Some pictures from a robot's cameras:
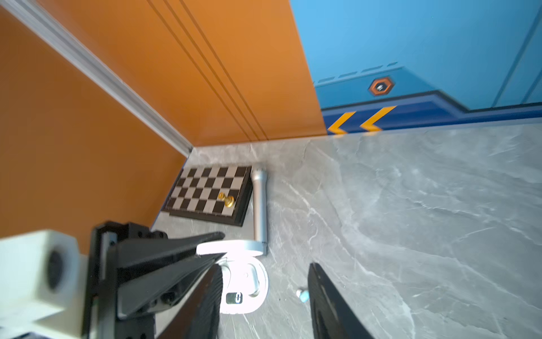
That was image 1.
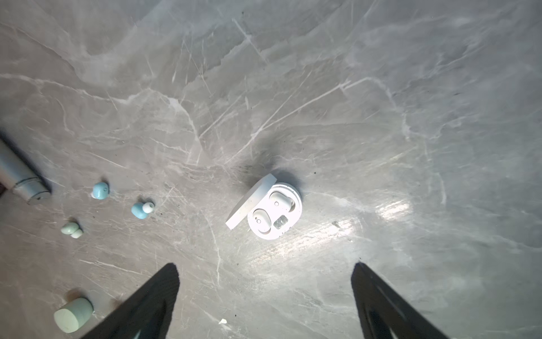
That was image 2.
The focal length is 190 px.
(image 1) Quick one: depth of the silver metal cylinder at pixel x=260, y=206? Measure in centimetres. 47.9 centimetres
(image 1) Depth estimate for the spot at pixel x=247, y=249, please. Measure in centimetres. 15.7 centimetres
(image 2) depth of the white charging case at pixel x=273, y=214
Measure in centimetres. 17.7 centimetres
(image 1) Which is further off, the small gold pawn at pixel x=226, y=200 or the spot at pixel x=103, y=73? the spot at pixel x=103, y=73
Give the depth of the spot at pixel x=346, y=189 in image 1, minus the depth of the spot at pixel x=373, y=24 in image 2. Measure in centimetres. 28.3 centimetres
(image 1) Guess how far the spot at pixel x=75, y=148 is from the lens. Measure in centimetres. 55.7 centimetres
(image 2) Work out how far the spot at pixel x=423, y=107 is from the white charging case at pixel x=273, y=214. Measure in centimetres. 14.9 centimetres
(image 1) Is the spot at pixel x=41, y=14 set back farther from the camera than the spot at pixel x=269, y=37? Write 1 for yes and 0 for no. 1
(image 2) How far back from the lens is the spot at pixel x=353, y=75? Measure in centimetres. 16.0 centimetres
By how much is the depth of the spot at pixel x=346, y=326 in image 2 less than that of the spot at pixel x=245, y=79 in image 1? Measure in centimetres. 28.0 centimetres
